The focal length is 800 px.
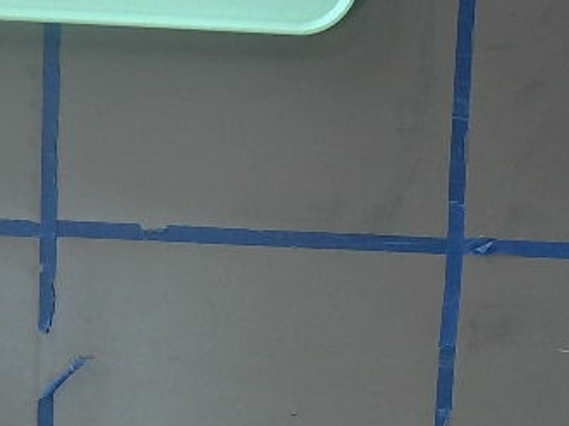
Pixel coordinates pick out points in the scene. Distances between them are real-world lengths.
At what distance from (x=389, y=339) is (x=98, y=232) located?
0.18 meters

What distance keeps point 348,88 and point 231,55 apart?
7.1 cm

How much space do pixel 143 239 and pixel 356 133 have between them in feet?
0.47

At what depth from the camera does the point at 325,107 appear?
1.569 ft

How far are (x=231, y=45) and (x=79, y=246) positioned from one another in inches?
5.85

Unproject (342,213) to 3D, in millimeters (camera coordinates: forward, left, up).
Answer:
(479, -35, -1)

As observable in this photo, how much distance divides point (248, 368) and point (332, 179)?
0.412ft

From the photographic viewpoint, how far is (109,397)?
490mm

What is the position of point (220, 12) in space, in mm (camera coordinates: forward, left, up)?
(480, 36, 115)

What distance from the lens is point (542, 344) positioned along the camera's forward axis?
0.47 meters

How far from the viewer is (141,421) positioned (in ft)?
1.60

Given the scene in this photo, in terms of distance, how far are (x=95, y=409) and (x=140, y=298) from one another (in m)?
0.07

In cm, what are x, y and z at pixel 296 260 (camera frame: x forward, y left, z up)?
(48.1, -0.7, -2.9)

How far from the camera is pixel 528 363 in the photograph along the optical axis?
47.4 cm

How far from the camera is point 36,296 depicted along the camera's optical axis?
19.30 inches

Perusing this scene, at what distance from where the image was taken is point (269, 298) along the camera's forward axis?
48.3 centimetres

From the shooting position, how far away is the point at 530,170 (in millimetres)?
472

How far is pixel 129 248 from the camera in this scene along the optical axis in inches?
19.15
